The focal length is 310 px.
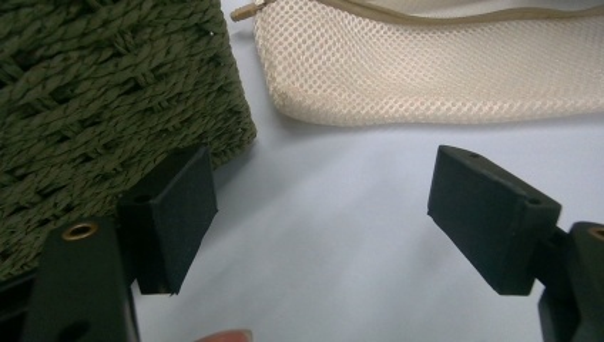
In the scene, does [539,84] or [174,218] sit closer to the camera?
[174,218]

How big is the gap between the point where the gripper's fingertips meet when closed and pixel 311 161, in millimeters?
36

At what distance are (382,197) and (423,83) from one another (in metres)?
0.067

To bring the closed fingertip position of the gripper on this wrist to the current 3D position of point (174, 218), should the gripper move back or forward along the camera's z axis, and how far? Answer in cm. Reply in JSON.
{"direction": "back", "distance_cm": 3.8}

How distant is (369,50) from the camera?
0.167 m

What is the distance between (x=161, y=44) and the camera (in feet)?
0.286

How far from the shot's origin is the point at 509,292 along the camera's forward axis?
0.077m

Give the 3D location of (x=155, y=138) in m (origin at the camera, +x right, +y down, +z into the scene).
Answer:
(-0.053, -0.012, 0.111)

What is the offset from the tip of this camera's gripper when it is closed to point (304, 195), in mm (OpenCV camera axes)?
(-9, 9, 26)

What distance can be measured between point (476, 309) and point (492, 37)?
0.150 m

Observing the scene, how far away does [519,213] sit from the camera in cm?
7.0

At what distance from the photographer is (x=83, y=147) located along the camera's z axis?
3.72 inches

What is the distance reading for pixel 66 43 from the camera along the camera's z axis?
74 millimetres

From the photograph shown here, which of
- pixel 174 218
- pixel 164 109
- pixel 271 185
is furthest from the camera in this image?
pixel 271 185

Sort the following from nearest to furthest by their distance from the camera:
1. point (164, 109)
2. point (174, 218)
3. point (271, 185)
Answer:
point (174, 218) < point (164, 109) < point (271, 185)

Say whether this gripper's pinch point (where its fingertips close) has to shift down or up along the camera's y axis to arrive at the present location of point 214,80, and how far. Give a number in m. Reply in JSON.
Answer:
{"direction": "up", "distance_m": 0.033}

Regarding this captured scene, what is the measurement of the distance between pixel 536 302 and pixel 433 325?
4.1 cm

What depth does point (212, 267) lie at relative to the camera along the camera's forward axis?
4.84 inches

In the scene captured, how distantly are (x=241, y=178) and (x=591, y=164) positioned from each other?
166 mm

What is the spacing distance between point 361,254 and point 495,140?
9.1cm

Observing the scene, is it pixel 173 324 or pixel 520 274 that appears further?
pixel 173 324

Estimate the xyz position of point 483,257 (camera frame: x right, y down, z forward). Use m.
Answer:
(0.048, 0.023, 0.081)

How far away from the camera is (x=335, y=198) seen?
13.7 cm

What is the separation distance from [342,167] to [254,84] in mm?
69

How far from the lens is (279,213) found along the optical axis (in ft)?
0.440

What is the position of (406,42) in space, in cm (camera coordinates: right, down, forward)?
(5.9, -7.3, 17.4)

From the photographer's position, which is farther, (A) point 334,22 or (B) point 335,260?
(A) point 334,22
